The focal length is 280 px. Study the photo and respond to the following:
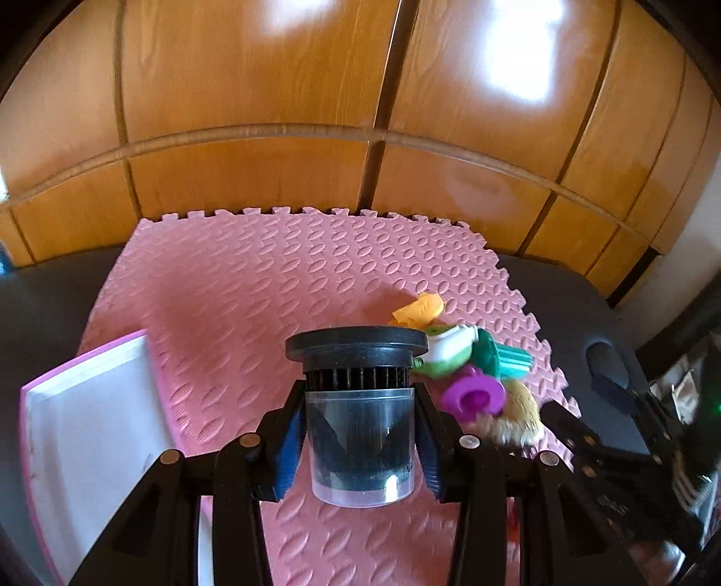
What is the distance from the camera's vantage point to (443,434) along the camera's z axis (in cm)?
7.8

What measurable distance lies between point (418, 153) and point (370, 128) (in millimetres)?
84

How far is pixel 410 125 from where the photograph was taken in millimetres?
318

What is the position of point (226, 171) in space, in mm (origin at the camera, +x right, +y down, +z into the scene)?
(-187, -204, 324)

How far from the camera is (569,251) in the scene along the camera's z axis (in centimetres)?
56.7

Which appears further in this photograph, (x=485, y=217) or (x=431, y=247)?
(x=485, y=217)

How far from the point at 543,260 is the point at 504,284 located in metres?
0.330

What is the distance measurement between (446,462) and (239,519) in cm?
5.7

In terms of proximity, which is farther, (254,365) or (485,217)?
(485,217)

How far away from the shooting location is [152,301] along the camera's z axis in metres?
0.244

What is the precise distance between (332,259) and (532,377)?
0.283 metres

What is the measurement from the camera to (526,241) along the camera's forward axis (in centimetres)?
53.1

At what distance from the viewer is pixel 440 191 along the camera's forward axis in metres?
0.414

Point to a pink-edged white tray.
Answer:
(85, 432)

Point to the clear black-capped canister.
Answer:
(360,419)

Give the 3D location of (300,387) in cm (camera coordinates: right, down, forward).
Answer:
(-2.3, 2.9, 10.6)

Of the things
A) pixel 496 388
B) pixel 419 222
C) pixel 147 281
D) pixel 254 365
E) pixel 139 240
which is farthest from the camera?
pixel 419 222

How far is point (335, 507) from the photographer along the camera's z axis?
0.168m

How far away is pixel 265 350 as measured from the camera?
9.49 inches
